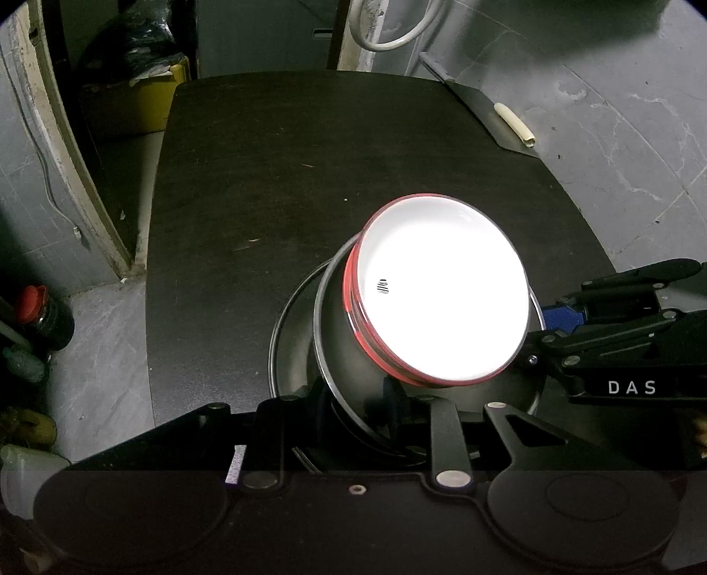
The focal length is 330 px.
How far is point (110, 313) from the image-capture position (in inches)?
34.62

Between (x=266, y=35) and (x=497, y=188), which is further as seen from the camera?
(x=266, y=35)

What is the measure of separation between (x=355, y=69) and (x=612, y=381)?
31.51 inches

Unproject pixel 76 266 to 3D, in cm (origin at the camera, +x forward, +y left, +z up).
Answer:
(77.1, 90.4, 12.5)

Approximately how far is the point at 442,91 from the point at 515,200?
0.804 ft

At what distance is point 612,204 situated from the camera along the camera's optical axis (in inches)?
12.51

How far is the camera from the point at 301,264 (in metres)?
0.235

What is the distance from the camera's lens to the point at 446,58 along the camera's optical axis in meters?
0.513

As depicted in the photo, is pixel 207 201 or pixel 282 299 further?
pixel 207 201

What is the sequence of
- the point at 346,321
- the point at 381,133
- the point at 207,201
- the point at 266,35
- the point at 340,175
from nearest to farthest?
the point at 346,321, the point at 207,201, the point at 340,175, the point at 381,133, the point at 266,35

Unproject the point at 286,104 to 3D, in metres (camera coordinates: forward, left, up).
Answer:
(0.331, 0.084, 0.237)

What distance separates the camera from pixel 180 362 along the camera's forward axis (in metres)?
0.184

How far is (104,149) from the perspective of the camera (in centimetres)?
113.9

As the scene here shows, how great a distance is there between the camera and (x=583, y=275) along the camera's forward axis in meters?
0.307

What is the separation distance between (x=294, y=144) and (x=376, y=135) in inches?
3.70

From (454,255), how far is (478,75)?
0.524 m

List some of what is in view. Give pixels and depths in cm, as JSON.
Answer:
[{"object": "metal plate", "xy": [291, 336], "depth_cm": 18.7}, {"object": "white bowl", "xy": [442, 296], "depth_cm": 14.6}, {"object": "black table", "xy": [287, 177], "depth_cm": 27.3}, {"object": "steel bowl", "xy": [342, 354], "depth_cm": 13.7}]

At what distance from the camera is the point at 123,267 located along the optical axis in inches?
35.79
